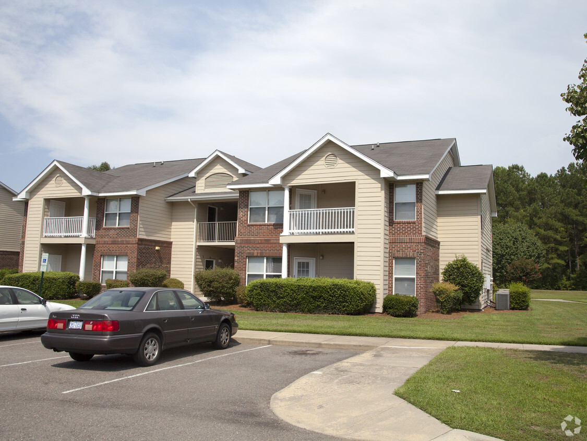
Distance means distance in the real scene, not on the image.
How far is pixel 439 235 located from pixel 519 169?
50.8 metres

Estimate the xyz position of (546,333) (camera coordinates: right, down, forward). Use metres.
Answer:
(6.90, 3.09, 13.17)

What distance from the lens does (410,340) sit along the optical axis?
1245cm

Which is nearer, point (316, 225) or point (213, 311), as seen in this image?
point (213, 311)

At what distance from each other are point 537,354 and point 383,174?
10156 mm

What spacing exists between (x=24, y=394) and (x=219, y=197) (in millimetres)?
18365

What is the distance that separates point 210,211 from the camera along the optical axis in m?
27.2

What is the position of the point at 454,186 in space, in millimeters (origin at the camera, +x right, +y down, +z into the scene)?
(7272, -1518, 21750)

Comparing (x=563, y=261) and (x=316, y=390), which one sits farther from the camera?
(x=563, y=261)

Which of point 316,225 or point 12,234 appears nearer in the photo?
point 316,225

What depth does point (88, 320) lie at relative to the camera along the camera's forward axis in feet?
27.7

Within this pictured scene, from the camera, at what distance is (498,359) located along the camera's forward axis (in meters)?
9.12

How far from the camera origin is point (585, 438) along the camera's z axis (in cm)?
498

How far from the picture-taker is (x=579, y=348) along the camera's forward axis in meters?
10.6

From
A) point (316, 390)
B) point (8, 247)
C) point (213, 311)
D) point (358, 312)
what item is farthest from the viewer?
point (8, 247)

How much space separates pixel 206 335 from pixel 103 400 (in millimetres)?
3900

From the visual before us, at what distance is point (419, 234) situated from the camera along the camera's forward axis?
19.2m

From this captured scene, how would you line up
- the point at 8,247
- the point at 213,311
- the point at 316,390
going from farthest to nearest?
the point at 8,247, the point at 213,311, the point at 316,390

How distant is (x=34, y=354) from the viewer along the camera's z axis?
33.5 feet

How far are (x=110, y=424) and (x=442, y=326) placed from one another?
11788 millimetres

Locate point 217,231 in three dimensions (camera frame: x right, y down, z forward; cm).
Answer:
(-409, 61, 2605)

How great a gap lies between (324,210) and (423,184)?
425cm

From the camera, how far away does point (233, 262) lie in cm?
2962
